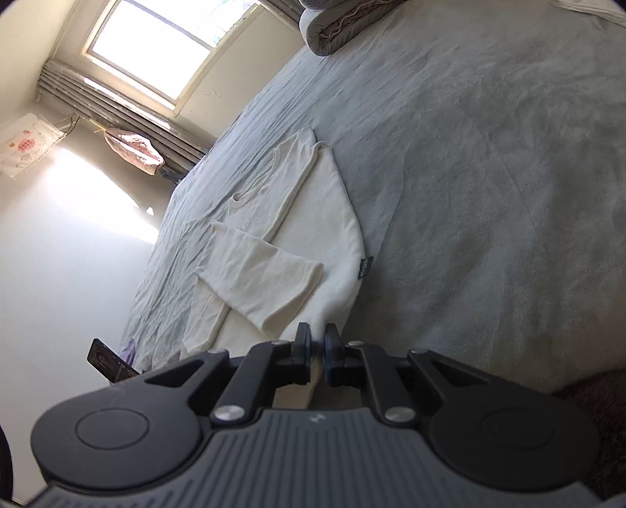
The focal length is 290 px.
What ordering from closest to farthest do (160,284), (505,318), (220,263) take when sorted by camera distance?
(505,318) < (220,263) < (160,284)

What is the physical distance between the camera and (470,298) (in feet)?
0.502

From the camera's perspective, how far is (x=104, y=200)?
2010mm

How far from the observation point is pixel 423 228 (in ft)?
0.674

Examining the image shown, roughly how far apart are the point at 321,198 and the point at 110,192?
2607 millimetres

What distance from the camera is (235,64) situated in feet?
6.908

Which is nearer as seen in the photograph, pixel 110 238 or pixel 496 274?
pixel 496 274

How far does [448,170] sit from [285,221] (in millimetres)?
228

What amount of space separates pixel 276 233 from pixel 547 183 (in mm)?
316

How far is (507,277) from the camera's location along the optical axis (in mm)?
139

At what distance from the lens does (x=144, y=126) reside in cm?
221.8

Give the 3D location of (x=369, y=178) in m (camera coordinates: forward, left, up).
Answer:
(0.284, -0.055, 0.083)

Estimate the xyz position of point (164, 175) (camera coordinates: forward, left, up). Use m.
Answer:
(2.480, 1.468, 0.823)

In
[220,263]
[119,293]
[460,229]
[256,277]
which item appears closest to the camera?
[460,229]

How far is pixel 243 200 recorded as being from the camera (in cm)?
57.5

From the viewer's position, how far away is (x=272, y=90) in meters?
1.107

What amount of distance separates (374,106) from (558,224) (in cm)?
31.2

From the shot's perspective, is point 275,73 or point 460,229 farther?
point 275,73

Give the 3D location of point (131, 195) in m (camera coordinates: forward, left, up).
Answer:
(2.277, 1.712, 0.598)

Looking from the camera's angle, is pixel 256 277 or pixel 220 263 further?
pixel 220 263

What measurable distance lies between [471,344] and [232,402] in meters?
0.133

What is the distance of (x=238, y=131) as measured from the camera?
1187 millimetres

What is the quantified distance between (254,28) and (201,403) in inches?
108.75
